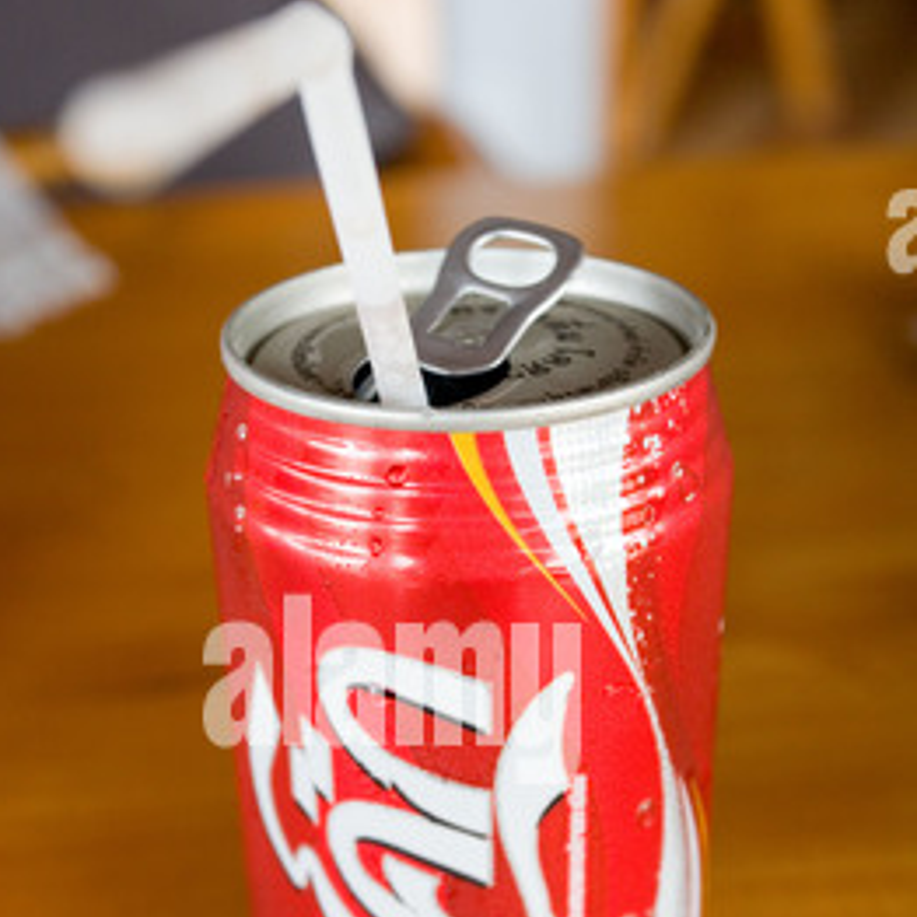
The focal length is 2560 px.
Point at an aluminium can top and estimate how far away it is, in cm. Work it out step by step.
Position in the image: (544, 369)
Opposite edges: (225, 355), (715, 337)
Size in pixels = sqrt((715 - 225)^2 + (355 - 337)^2) = 490 px
Real size: about 6.5 cm
Depth = focal length * real size / size in pixels = 2560 * 6.5 / 490 = 34.0 cm
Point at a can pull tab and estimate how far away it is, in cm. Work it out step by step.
Position in the image: (502, 292)
Opposite edges: (428, 369), (551, 229)
Size in pixels = sqrt((551 - 428)^2 + (369 - 229)^2) = 186 px
Real size: about 2.4 cm
Depth = focal length * real size / size in pixels = 2560 * 2.4 / 186 = 33.0 cm
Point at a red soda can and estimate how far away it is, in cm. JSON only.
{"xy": [474, 705], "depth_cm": 32.0}
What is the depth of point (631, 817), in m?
0.336
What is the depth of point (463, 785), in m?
0.326
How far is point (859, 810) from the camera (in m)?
0.426
